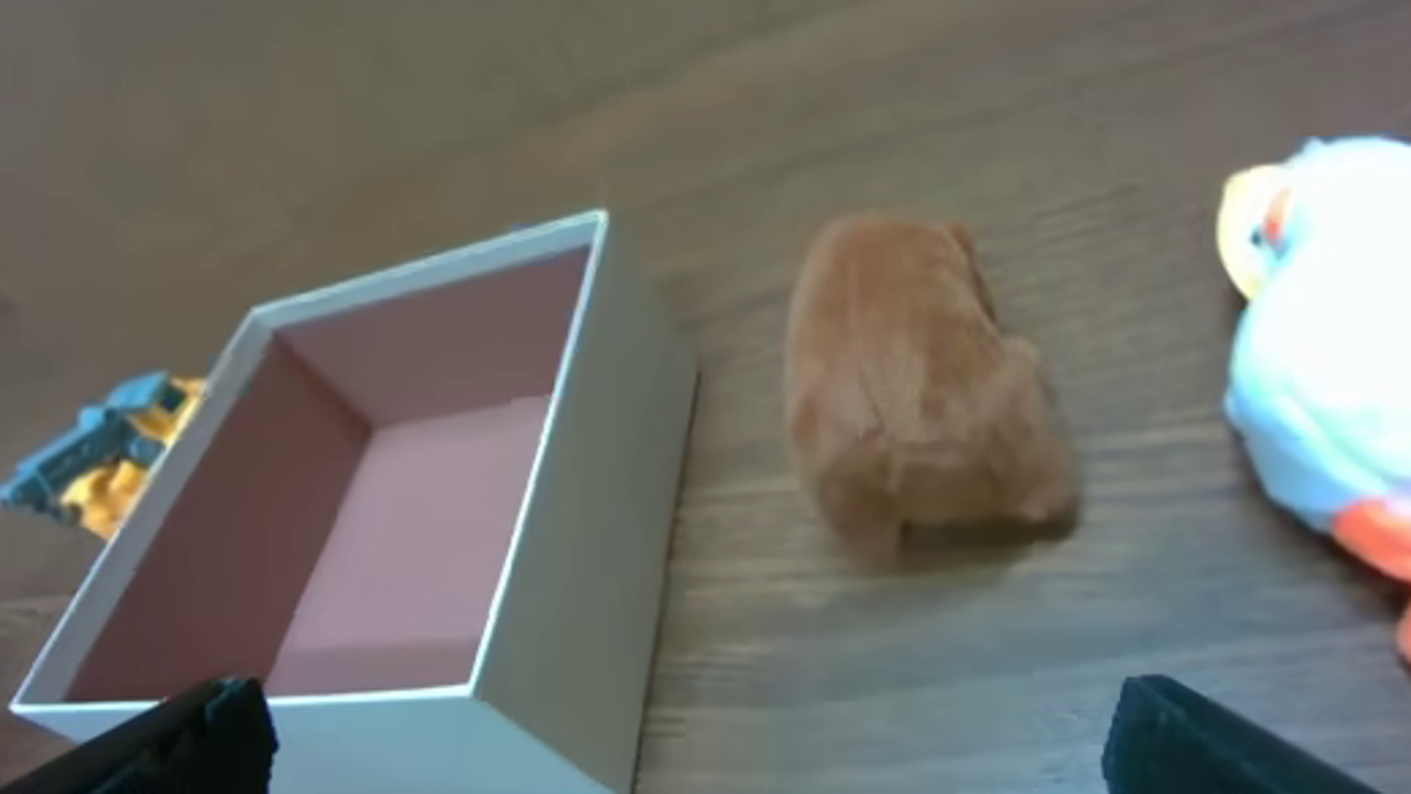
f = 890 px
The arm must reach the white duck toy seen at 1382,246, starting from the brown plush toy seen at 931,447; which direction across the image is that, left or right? Right.
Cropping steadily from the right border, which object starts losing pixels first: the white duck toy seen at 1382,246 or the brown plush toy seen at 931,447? The white duck toy.
